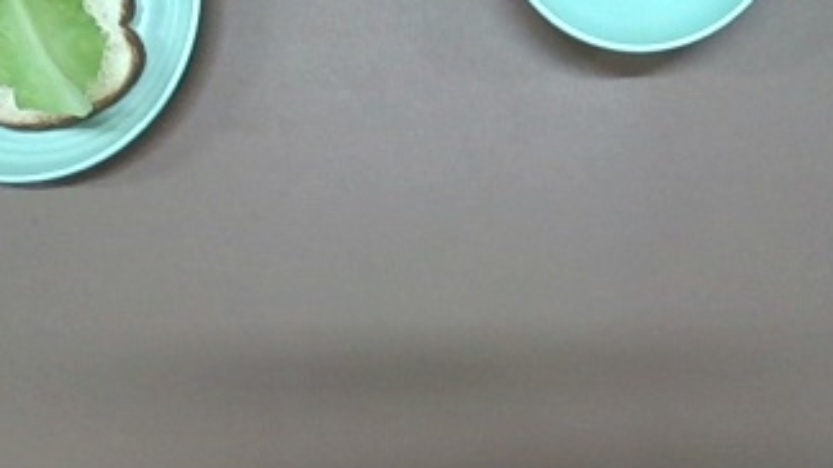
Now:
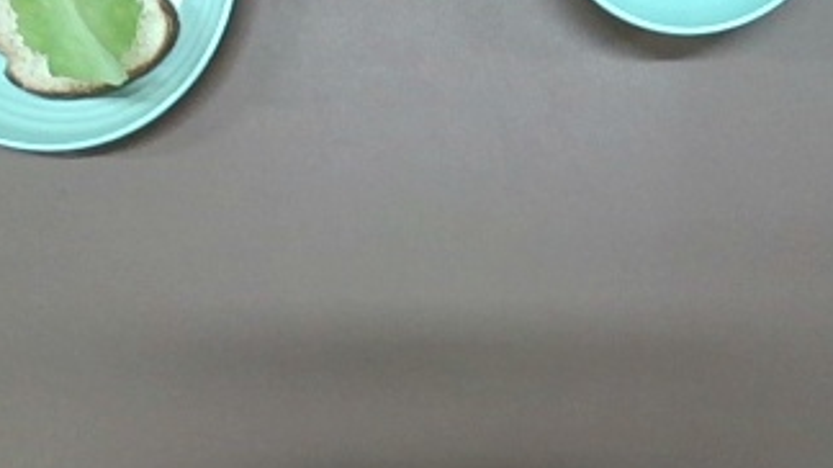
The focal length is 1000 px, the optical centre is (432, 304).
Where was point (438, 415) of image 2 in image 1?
[412, 433]
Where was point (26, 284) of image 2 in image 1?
[1, 314]
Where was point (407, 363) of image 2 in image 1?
[379, 383]
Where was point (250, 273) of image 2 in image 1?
[222, 298]
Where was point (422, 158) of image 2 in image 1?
[388, 179]
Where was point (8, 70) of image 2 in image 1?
out of view
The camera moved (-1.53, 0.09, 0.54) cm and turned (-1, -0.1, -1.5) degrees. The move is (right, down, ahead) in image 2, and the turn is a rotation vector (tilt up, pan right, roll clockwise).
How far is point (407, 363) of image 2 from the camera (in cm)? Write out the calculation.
Match in image 1: (379, 383)
Lens distortion: small
Without the rotation = (379, 383) rotated by (1, 0.1, 1.5) degrees = (379, 364)
Disparity in x = 379 - 407 = -28 px
Pixels from centre = 379 - 432 = -53 px
Depth = (focal length × move right - pixels from centre × move ahead) / disparity = (1000 × (-1.53) - (-53) × 0.54) / (-28) = (-1530 - (-28.62)) / (-28) = -1501.38 / (-28) = 53.6 cm
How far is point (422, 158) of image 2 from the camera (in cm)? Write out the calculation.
Match in image 1: (388, 179)
Lens distortion: small
Without the rotation = (388, 179) rotated by (1, 0.1, 1.5) degrees = (393, 160)
Disparity in x = 393 - 422 = -29 px
Pixels from centre = 393 - 432 = -39 px
Depth = (focal length × move right - pixels from centre × move ahead) / disparity = (1000 × (-1.53) - (-39) × 0.54) / (-29) = (-1530 - (-21.06)) / (-29) = -1508.94 / (-29) = 52.0 cm
